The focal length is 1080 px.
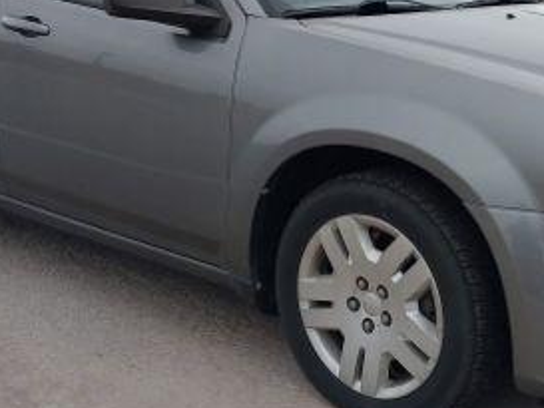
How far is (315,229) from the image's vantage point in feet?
10.2

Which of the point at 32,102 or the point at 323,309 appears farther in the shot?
the point at 32,102

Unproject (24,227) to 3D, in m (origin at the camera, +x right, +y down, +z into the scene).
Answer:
(-1.10, 0.11, 4.92)

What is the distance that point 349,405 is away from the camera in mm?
3135

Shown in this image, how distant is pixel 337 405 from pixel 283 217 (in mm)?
590

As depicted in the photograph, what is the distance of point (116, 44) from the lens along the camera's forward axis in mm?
3590

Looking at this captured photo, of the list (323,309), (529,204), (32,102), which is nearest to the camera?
(529,204)

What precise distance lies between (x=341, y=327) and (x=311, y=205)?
36 cm

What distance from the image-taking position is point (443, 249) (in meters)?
2.79

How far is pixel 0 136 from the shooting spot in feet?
13.4

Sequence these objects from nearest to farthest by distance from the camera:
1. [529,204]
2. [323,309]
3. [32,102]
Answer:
[529,204]
[323,309]
[32,102]

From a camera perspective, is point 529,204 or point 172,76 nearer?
point 529,204

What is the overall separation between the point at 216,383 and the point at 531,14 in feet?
5.30

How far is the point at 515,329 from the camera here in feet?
8.93

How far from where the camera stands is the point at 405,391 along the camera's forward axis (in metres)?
2.99

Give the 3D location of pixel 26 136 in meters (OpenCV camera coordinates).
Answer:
(-0.88, -0.25, 3.97)

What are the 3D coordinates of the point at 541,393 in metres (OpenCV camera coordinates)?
(0.69, 0.49, 2.74)

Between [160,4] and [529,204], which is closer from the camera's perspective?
[529,204]

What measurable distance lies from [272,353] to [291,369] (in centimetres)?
14

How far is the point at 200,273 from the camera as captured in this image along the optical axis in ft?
11.6

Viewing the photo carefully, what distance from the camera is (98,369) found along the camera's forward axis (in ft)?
11.4

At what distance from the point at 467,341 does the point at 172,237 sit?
1.16 metres

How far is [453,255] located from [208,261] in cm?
97
